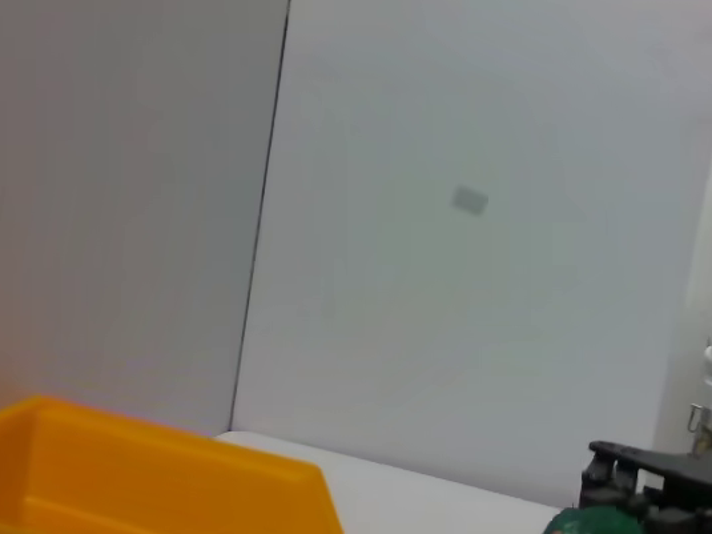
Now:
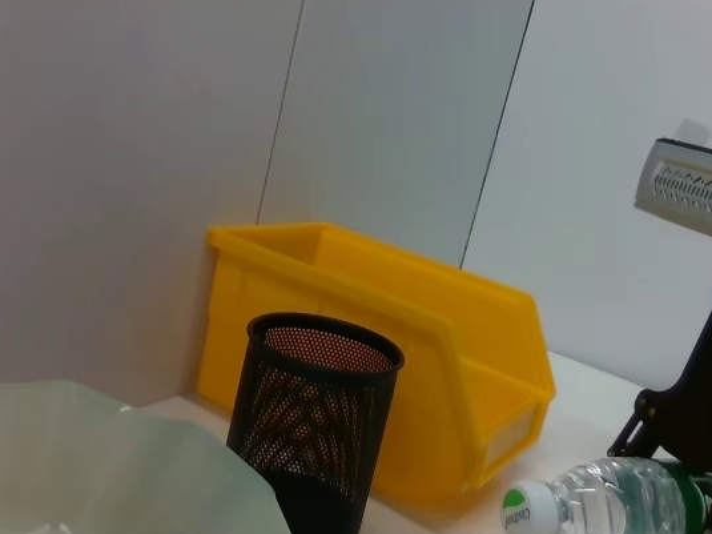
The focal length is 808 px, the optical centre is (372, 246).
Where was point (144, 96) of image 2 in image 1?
out of view
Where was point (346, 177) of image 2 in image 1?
[65, 330]
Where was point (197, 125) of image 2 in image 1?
out of view
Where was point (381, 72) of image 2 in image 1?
[95, 190]
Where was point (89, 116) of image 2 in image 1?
out of view
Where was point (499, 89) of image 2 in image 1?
[255, 170]
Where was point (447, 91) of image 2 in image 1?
[191, 188]
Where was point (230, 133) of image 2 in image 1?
out of view
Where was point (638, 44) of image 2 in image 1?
[399, 110]
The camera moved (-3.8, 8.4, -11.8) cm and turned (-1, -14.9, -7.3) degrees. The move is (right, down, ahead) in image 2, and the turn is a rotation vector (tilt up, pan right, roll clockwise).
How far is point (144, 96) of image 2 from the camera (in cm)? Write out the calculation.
Same point in image 1: out of view, so can't triangulate
Depth by eye ≈ 45.2 cm
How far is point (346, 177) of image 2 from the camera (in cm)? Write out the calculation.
Same point in image 1: (65, 330)
Lens distortion: small
Without the rotation = (65, 330) rotated by (1, 14.9, 7.3) degrees = (282, 287)
Parallax in y = 287 - 177 = 110 px
Pixels from centre = 287 - 246 = 41 px
Depth = (focal length * move down - pixels from centre * move ahead) / parallax = (808 * 8.4 - 41 * (-11.8)) / 110 = (6787.2 - (-483.8)) / 110 = 7271 / 110 = 66.1 cm
